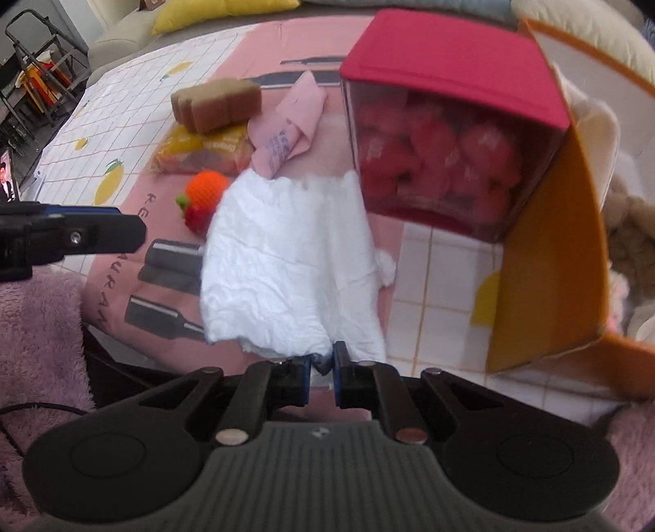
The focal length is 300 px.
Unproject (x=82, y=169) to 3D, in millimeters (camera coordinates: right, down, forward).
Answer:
(-369, -164, 339)

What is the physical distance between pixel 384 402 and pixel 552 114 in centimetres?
14.4

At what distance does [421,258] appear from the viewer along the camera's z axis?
205 mm

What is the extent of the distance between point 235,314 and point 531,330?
0.139 metres

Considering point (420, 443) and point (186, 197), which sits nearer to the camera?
point (420, 443)

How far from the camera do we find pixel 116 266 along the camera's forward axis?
24.6 cm

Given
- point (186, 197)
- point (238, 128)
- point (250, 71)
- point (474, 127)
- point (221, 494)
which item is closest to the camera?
point (221, 494)

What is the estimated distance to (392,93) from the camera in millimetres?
129

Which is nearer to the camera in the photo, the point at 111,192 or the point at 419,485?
the point at 419,485

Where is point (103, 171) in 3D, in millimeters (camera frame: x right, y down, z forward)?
(-299, -142, 319)

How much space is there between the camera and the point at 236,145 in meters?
0.242

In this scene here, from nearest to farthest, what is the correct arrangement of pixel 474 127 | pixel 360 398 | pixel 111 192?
1. pixel 360 398
2. pixel 474 127
3. pixel 111 192

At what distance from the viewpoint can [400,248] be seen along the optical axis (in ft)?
0.689

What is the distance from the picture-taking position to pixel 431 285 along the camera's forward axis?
0.197 metres

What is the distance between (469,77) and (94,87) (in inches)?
34.54

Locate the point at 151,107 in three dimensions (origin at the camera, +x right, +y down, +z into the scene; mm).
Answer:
(-262, -256, 360)

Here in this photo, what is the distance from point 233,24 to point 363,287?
65.7 cm

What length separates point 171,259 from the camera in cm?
23.7

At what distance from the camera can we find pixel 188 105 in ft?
0.741

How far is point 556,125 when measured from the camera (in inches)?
3.81

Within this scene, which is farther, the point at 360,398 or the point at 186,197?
the point at 186,197

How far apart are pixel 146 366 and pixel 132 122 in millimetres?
369

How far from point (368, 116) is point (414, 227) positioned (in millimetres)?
93
